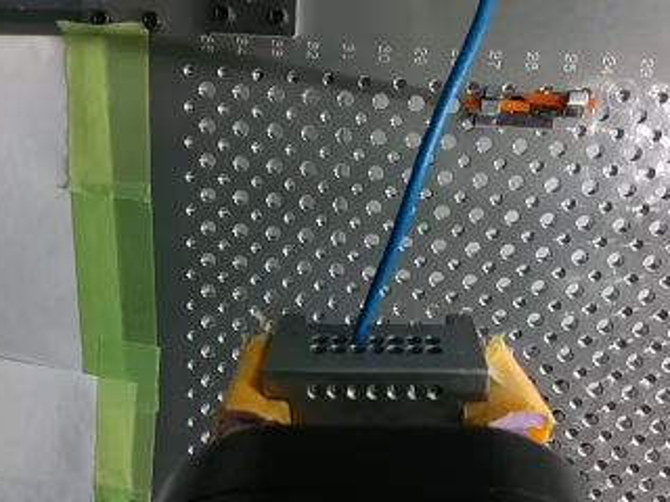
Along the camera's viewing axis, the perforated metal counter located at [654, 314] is 14 in out.
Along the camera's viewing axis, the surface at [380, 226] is 15 in out.
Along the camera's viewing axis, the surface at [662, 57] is 13 in out.
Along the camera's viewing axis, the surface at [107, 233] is 16 in out.
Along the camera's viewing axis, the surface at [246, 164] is 15 in out.
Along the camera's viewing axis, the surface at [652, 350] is 14 in out.
